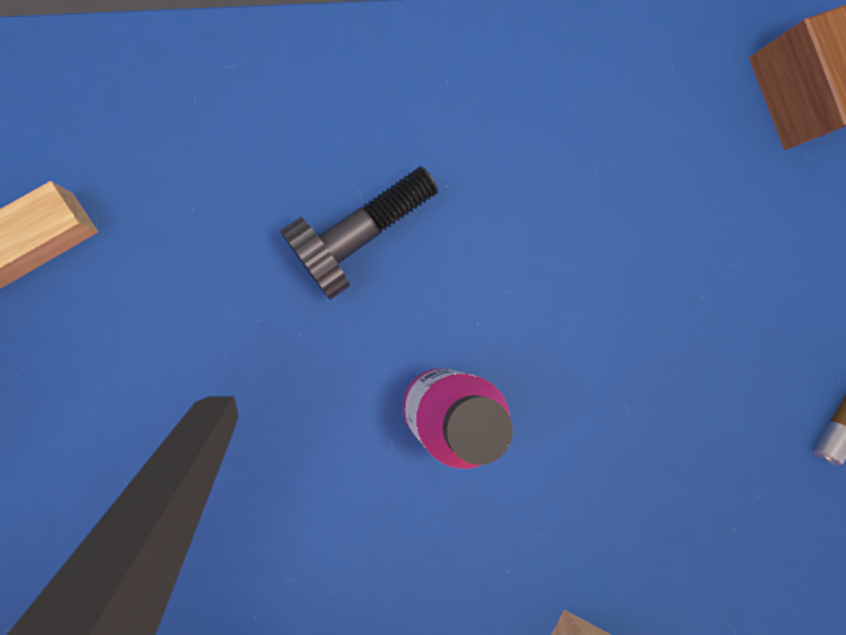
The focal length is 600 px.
Question: From the wrist camera view, how far is the block at x=40, y=229 from the fingertips (metres)?
Answer: The distance separating the block at x=40, y=229 from the fingertips is 0.331 metres.

Question: Exercise: find the lateral displacement from the fingertips to the bottle. Report lengths in metres.
Answer: Centering the tool tip on the bottle calls for a sideways translation of 0.004 metres to the left.

Question: aim check on the bolt, tolerance 0.05 metres
Yes or no?
Answer: No

Question: Figure out if the end effector must move up or down in its own image frame to point at the bottle.
Answer: In image space, the end effector points at the bottle after moving down.

Question: Looking at the fingertips, which is closer: point x=262, y=275 or point x=732, y=594?
Answer: Considering point x=262, y=275 and point x=732, y=594, the one nearest the gripper tips turns out to be point x=262, y=275.

Question: In the eye-in-hand camera, how far vertically is point x=844, y=443 from the gripper's approach line (metres)?
Answer: According to the wrist camera, point x=844, y=443 sits relative to the claw's center line at 0.215 metres down.

Question: i need the depth for the bottle
Report lengths in metres.
Answer: The estimated depth of the bottle from the camera is 0.267 metres.

